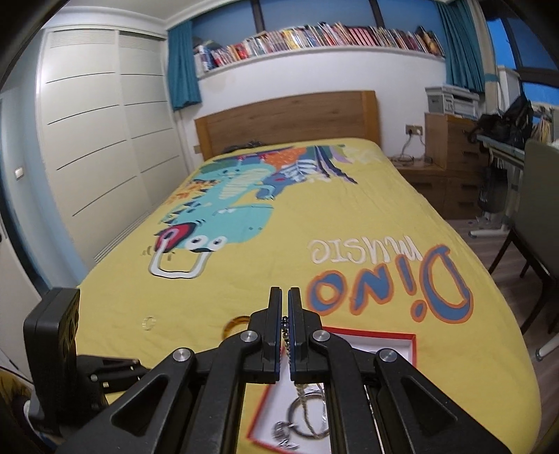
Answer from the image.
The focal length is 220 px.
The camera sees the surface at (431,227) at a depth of 1.8 ft.
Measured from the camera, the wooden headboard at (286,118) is 5.1 ft away.
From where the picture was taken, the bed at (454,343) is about 0.8 ft away.
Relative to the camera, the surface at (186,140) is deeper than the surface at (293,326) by 5.7 ft.
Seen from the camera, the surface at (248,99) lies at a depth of 5.1 ft.
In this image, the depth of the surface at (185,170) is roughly 6.4 ft.
